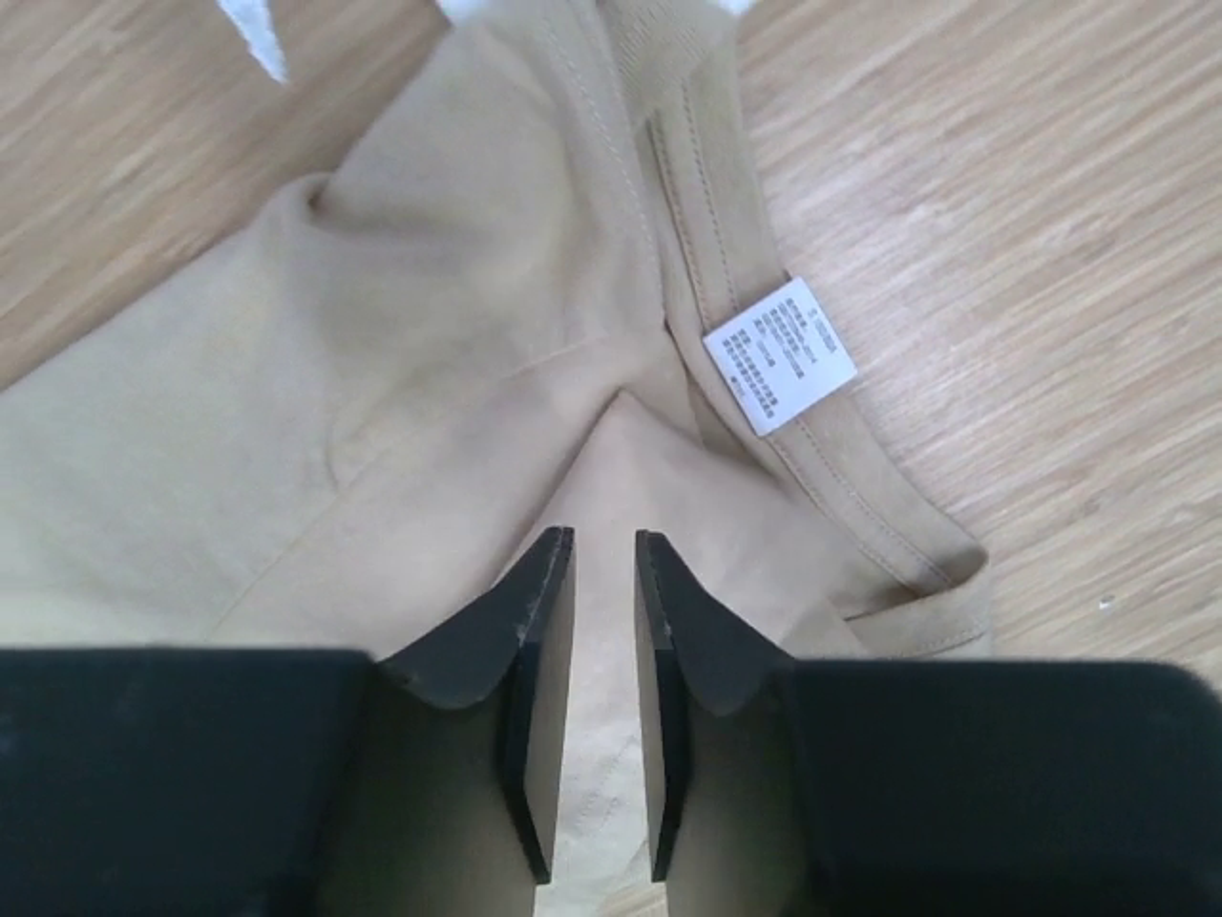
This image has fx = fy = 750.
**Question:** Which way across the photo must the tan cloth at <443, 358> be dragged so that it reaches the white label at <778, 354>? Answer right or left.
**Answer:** Right.

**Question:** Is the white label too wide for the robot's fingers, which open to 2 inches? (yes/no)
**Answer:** No.

